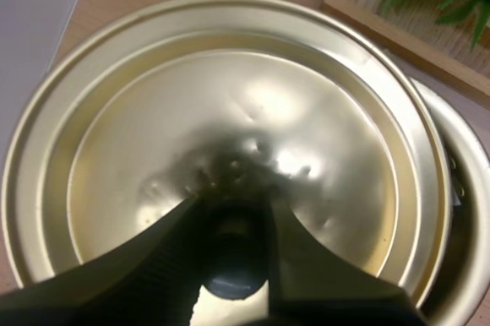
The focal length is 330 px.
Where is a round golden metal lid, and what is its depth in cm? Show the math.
Pixel: (236, 96)
Edges: (15, 134), (443, 155)
Apparent size = sqrt((443 - 15)^2 + (155 - 134)^2) = 429 px
Actual size ≈ 17.5 cm
Distance = focal length * actual size / apparent size = 330 * 17.5 / 429 = 13.5 cm
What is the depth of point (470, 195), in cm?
14.9
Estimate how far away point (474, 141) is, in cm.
14.4
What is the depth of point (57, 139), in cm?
13.5
